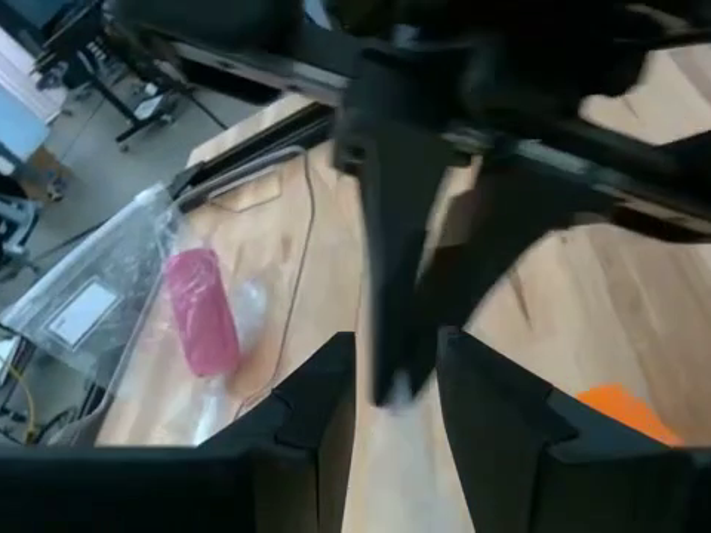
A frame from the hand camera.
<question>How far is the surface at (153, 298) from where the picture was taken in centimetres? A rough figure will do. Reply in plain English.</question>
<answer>I'd say 41 cm.</answer>
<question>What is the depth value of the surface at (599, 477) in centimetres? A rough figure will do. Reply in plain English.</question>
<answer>Approximately 5 cm.</answer>
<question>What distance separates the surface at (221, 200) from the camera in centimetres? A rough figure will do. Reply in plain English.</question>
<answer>Estimated at 67 cm.</answer>
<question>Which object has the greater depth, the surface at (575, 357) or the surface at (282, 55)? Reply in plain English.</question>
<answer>It's the surface at (575, 357).</answer>
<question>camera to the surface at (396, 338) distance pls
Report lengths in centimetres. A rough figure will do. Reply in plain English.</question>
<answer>Roughly 13 cm from the viewpoint.</answer>
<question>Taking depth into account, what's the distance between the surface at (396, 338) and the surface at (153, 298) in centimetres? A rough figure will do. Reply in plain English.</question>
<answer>About 33 cm apart.</answer>
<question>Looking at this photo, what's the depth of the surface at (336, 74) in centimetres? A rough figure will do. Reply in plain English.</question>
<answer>The camera is 12 cm from the surface at (336, 74).</answer>
